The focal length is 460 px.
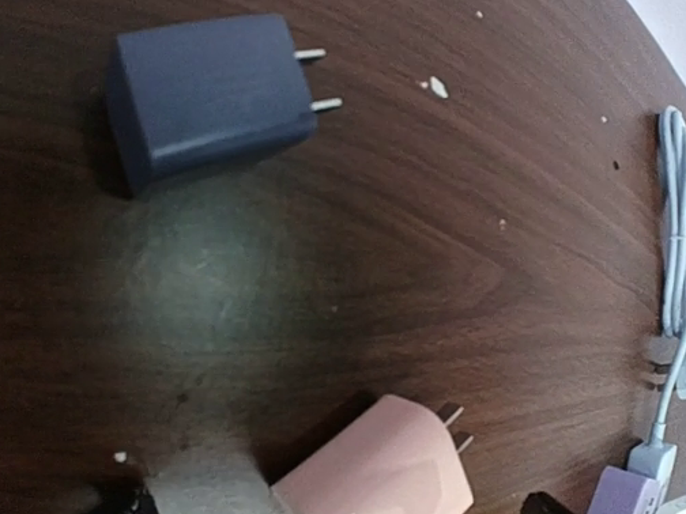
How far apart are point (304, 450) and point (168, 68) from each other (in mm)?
99

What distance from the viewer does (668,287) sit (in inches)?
10.82

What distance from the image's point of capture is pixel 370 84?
129 mm

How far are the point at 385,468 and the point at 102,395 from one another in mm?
67

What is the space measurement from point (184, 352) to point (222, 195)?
3.8cm

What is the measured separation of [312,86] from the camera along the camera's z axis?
118mm

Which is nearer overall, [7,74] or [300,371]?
[7,74]

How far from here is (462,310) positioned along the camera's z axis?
0.494 feet

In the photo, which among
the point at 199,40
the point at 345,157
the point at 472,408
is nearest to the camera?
the point at 199,40

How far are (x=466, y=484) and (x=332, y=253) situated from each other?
74 mm

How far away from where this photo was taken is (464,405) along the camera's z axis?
15.2 cm

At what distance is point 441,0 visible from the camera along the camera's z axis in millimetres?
149

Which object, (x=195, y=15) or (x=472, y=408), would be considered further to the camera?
(x=472, y=408)

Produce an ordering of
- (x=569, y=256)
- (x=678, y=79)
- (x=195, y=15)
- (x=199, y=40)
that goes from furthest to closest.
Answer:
1. (x=678, y=79)
2. (x=569, y=256)
3. (x=195, y=15)
4. (x=199, y=40)

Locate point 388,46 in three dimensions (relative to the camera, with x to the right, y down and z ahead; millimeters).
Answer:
(14, -66, 134)

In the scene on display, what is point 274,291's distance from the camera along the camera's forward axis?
0.112 m

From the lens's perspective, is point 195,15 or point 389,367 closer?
point 195,15

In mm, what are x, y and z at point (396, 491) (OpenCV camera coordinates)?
(13, 56, 99)

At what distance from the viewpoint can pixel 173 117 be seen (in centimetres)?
7.0

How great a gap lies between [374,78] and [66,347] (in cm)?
11.0

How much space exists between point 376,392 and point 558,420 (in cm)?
11.9

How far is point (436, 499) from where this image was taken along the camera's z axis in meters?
0.107

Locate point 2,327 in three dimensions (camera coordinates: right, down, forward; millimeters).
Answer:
(-71, 13, 76)
